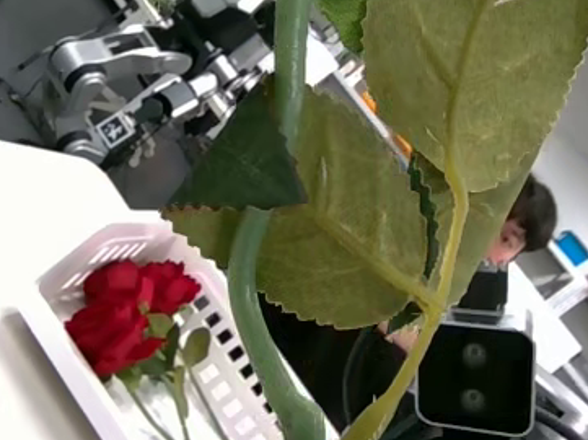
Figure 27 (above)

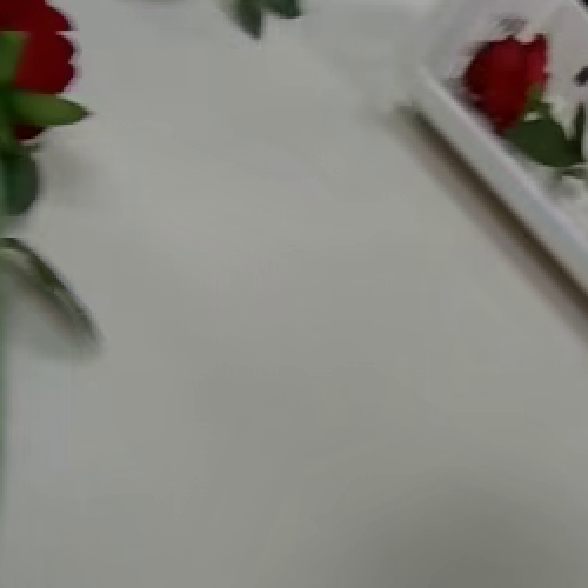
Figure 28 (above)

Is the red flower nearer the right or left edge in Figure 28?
right

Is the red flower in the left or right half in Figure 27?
left

